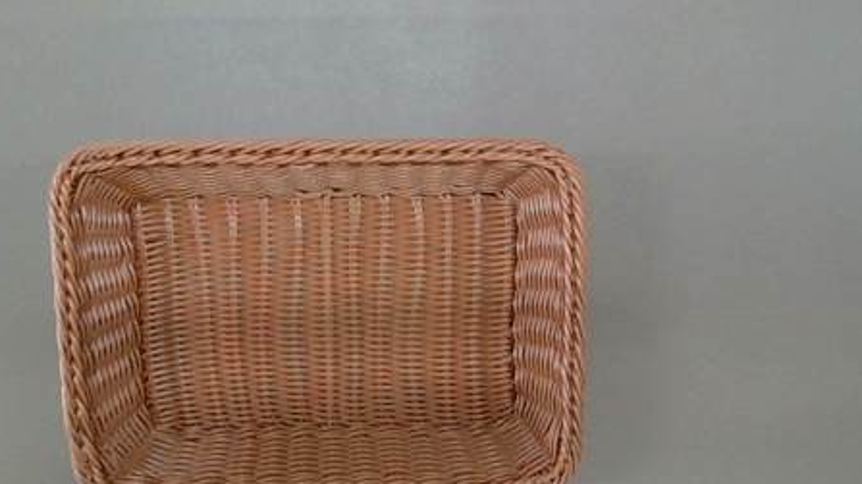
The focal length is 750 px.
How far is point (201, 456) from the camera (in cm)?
53.1
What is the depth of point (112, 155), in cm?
46.8
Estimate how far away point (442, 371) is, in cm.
55.1
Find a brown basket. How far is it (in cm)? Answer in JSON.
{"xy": [305, 322], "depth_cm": 54.4}
